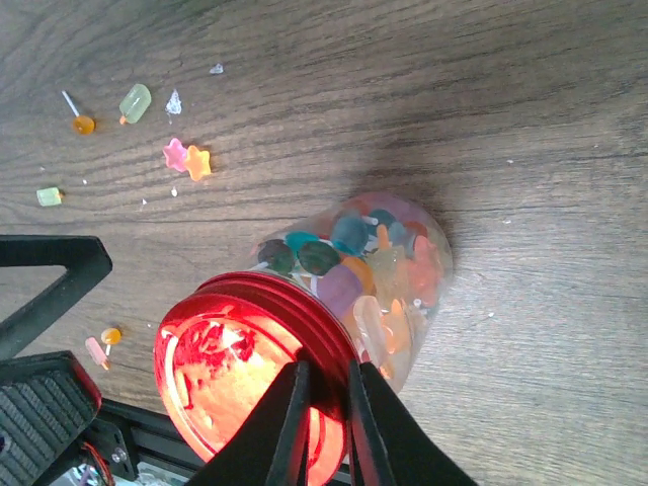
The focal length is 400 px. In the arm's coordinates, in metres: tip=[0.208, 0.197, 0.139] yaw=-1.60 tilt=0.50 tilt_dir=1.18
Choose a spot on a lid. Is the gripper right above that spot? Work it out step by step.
Lid: pixel (228, 338)
Spot straight below the gripper: (328, 385)
Gap right in the image ≈ -0.026 m
Gap up in the image ≈ 0.008 m
Image right, in the arm's axes = (cos(yaw), sin(yaw)) = (cos(-1.60), sin(-1.60)) = (-0.029, -1.000)
Image up, in the arm's axes = (-sin(yaw), cos(yaw)) = (1.000, -0.029)
Move = gap right × image right + gap up × image up = -0.026 × (-0.029, -1.000) + 0.008 × (1.000, -0.029) = (0.009, 0.026) m
Goal = tip + move = (0.208, 0.197) + (0.009, 0.026) = (0.217, 0.223) m
Distance to move = √(0.009² + 0.026²) = 0.028 m
Lined up (within 0.02 m)? 0.028 ≥ 0.02, so no
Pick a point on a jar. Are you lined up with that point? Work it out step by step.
Jar: pixel (345, 286)
Spot straight below the gripper: (328, 385)
Gap right in the image ≈ -0.009 m (measured in the arm's xy plane; from this camera angle, the point appears right of the landing spot)
Gap up in the image ≈ 0.015 m
Image right, in the arm's axes = (cos(yaw), sin(yaw)) = (cos(-1.60), sin(-1.60)) = (-0.029, -1.000)
Image up, in the arm's axes = (-sin(yaw), cos(yaw)) = (1.000, -0.029)
Move = gap right × image right + gap up × image up = -0.009 × (-0.029, -1.000) + 0.015 × (1.000, -0.029) = (0.015, 0.009) m
Goal = tip + move = (0.208, 0.197) + (0.015, 0.009) = (0.223, 0.206) m
Distance to move = √(0.015² + 0.009²) = 0.017 m
Lined up (within 0.02 m)? 0.017 < 0.02, so yes
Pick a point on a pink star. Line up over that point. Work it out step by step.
Pink star: pixel (174, 151)
Spot straight below the gripper: (328, 385)
Gap right in the image ≈ -0.175 m
Gap up in the image ≈ 0.049 m
Image right, in the arm's axes = (cos(yaw), sin(yaw)) = (cos(-1.60), sin(-1.60)) = (-0.029, -1.000)
Image up, in the arm's axes = (-sin(yaw), cos(yaw)) = (1.000, -0.029)
Move = gap right × image right + gap up × image up = -0.175 × (-0.029, -1.000) + 0.049 × (1.000, -0.029) = (0.054, 0.174) m
Goal = tip + move = (0.208, 0.197) + (0.054, 0.174) = (0.262, 0.371) m
Distance to move = √(0.054² + 0.174²) = 0.182 m
Lined up before moving (within 0.02 m)? 0.182 ≥ 0.02, so no
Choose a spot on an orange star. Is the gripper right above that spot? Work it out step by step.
Orange star: pixel (196, 162)
Spot straight below the gripper: (328, 385)
Gap right in the image ≈ -0.155 m
Gap up in the image ≈ 0.042 m
Image right, in the arm's axes = (cos(yaw), sin(yaw)) = (cos(-1.60), sin(-1.60)) = (-0.029, -1.000)
Image up, in the arm's axes = (-sin(yaw), cos(yaw)) = (1.000, -0.029)
Move = gap right × image right + gap up × image up = -0.155 × (-0.029, -1.000) + 0.042 × (1.000, -0.029) = (0.046, 0.154) m
Goal = tip + move = (0.208, 0.197) + (0.046, 0.154) = (0.254, 0.351) m
Distance to move = √(0.046² + 0.154²) = 0.161 m
Lined up (within 0.02 m)? 0.161 ≥ 0.02, so no
